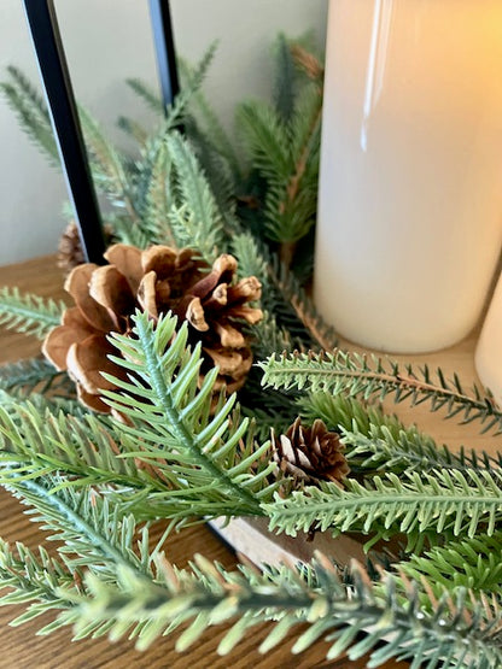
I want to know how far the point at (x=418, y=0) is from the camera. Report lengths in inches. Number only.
11.1

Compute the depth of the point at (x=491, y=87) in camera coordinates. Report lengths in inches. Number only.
11.7

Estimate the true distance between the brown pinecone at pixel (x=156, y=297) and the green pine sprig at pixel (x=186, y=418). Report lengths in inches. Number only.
3.2

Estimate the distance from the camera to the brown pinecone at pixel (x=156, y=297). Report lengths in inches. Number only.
11.6

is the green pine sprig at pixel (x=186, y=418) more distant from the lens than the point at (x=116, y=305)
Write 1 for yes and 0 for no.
0

